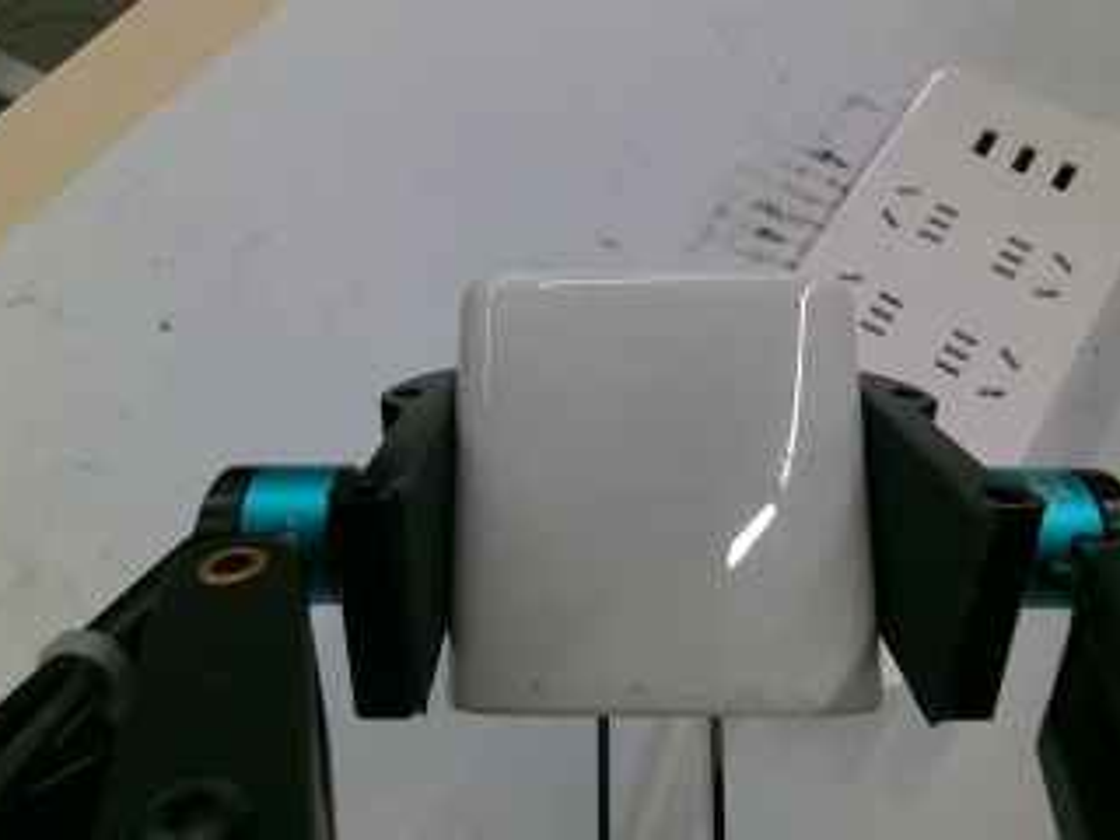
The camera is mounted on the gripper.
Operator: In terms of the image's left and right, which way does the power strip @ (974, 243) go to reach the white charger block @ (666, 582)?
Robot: left
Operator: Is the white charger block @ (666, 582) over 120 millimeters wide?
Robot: nope
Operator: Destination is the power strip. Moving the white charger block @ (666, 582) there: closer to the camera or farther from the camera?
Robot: farther
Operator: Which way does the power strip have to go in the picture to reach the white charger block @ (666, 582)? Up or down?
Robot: down
